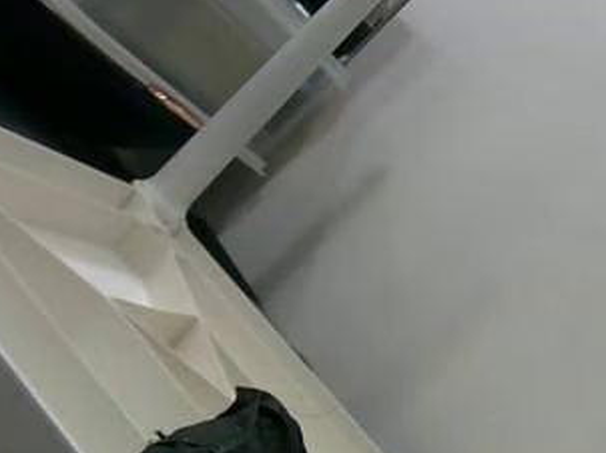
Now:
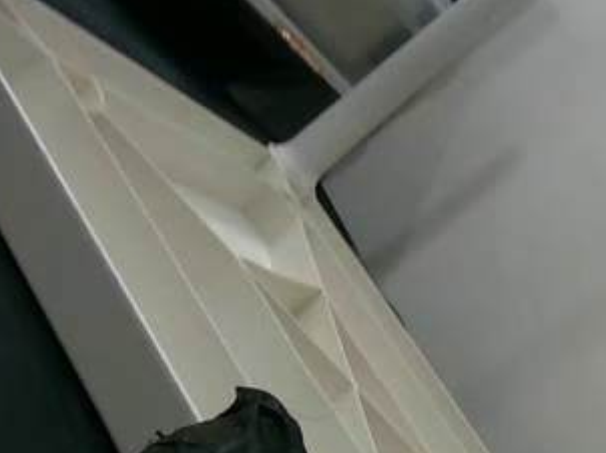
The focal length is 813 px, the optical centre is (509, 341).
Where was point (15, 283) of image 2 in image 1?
out of view
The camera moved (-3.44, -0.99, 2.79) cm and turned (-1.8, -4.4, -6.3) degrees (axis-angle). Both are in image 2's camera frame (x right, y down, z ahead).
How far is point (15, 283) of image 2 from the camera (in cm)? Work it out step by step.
Match in image 1: out of view, so can't triangulate
Depth ≈ 29.9 cm
